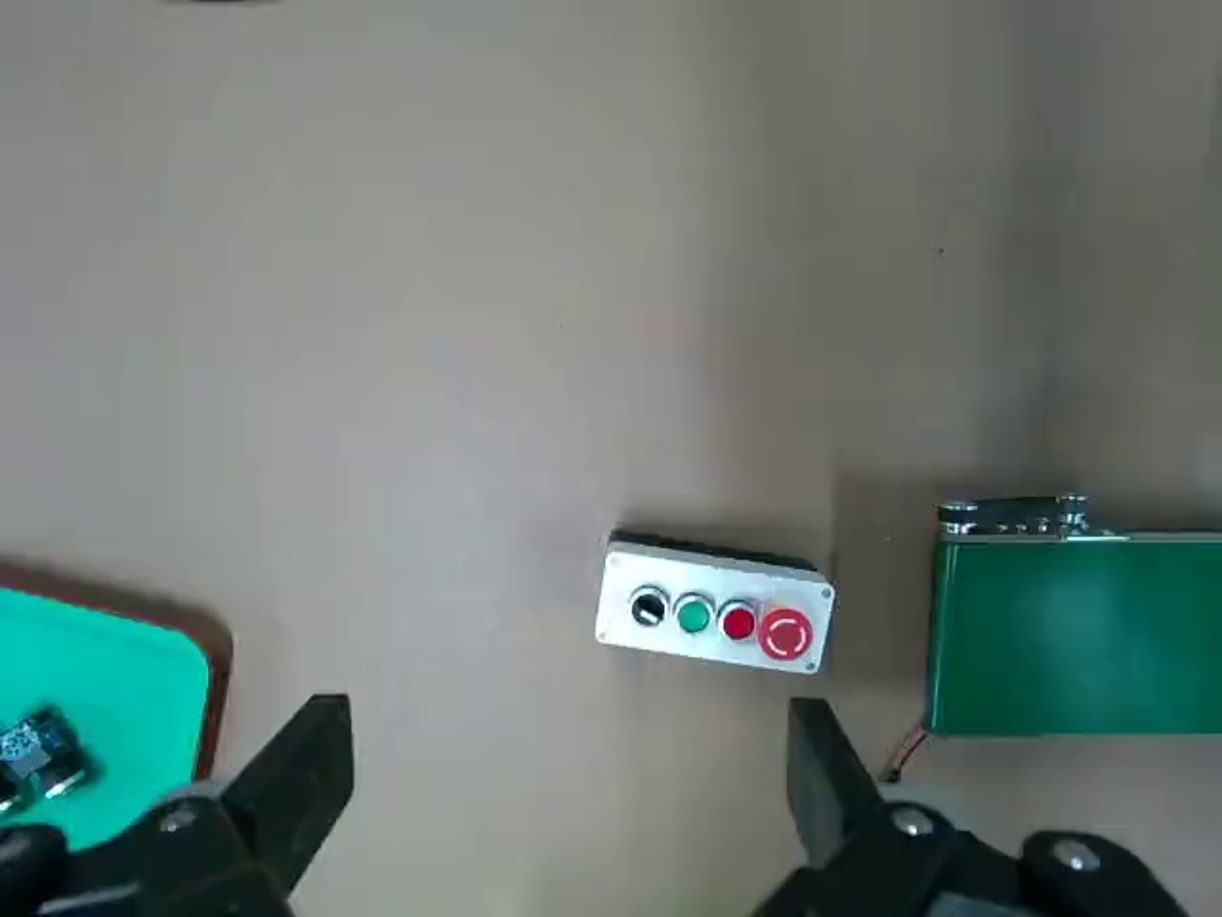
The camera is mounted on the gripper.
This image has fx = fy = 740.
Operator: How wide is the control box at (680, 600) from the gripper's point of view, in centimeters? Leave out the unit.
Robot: 8.1
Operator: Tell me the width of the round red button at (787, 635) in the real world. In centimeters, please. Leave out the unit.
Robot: 3.8
